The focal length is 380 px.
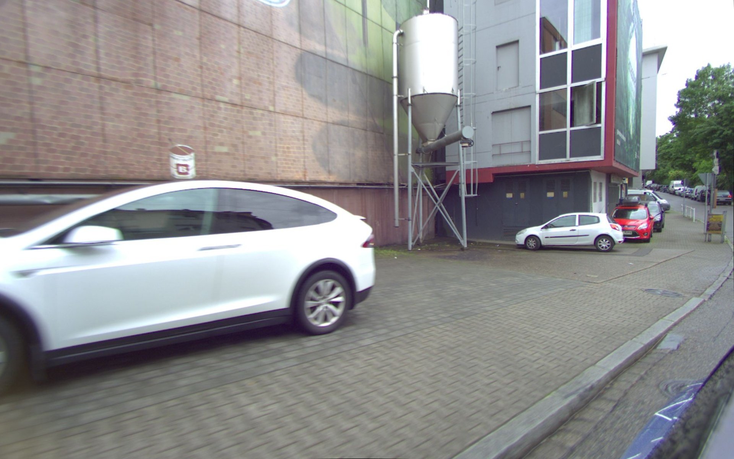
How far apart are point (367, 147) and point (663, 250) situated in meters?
11.8

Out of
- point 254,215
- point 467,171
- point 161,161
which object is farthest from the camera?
point 467,171

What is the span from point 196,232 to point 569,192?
17822 millimetres

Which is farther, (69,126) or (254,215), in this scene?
(69,126)

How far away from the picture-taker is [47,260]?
2.80 meters

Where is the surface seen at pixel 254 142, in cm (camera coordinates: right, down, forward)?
(-345, -256, 1213)

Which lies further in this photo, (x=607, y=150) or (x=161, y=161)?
(x=607, y=150)

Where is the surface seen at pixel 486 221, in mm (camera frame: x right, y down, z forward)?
(6522, -195, 19925)

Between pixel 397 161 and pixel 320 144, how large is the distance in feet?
11.2

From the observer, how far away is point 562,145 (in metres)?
16.6

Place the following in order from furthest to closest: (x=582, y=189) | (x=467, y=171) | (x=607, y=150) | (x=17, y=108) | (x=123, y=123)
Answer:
(x=467, y=171) → (x=582, y=189) → (x=607, y=150) → (x=123, y=123) → (x=17, y=108)

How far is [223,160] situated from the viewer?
11.3 metres

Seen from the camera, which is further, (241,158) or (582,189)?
(582,189)

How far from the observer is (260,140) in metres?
12.4

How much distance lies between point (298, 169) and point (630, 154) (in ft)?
56.8

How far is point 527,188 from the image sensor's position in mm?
18506

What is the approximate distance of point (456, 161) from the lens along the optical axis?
52.6 feet

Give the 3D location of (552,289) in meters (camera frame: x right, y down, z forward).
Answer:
(3.56, 1.15, 7.07)

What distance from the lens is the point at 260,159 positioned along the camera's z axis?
12361 mm

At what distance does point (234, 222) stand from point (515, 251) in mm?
13102

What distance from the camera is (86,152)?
867 centimetres

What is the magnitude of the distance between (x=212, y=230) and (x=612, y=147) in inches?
661

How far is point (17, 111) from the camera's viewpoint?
25.4 ft
